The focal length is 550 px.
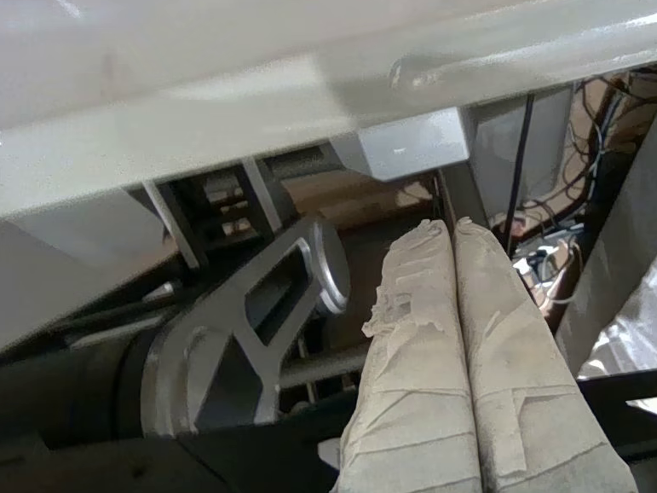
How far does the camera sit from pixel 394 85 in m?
0.08

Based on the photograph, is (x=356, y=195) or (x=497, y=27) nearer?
(x=497, y=27)

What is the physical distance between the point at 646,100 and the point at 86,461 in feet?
3.25

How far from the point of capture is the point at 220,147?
0.09m

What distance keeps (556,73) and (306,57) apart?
3.8cm

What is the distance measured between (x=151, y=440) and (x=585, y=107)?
0.96m

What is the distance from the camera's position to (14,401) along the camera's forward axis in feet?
0.95

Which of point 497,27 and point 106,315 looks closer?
point 497,27

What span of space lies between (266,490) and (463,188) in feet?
2.66

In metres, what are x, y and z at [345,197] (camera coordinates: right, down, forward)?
(0.035, -0.089, 1.014)

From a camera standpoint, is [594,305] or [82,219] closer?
[82,219]

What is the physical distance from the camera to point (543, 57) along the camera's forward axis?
7.8 centimetres

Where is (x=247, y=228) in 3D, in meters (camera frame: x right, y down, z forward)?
(-0.083, -0.019, 0.602)

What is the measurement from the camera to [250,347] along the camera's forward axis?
1.197 feet

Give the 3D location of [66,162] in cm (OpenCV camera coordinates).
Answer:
(-3.8, -1.2, 8.8)

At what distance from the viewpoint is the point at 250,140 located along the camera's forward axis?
8.6 centimetres

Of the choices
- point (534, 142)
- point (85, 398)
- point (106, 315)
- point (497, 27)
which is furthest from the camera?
point (534, 142)

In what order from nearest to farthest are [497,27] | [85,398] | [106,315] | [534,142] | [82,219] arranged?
[497,27] < [85,398] < [106,315] < [82,219] < [534,142]

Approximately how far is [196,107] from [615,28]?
0.06 m

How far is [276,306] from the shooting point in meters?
0.48

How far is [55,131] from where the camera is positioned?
0.08 m

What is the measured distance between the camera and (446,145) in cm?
62.0
